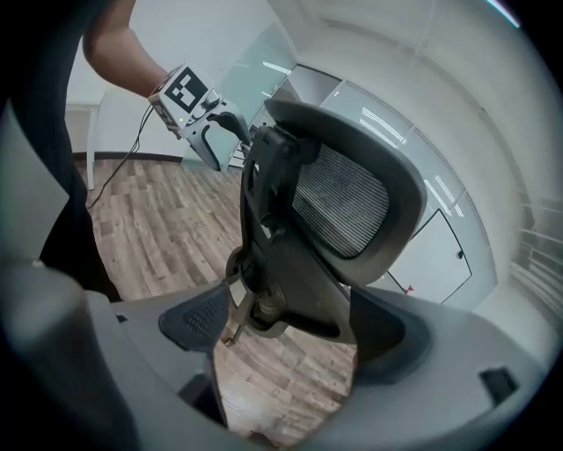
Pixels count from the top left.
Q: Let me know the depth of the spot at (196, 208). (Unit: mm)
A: Approx. 1274 millimetres.
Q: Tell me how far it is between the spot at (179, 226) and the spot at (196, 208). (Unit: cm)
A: Approx. 33.7 centimetres.
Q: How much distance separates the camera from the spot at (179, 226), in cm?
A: Approx. 99.7 centimetres.
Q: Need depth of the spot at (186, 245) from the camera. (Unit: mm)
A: Approx. 936 millimetres.
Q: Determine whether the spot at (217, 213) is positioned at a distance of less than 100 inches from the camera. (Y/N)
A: Y.
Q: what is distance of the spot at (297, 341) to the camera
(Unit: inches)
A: Approx. 35.0 inches.
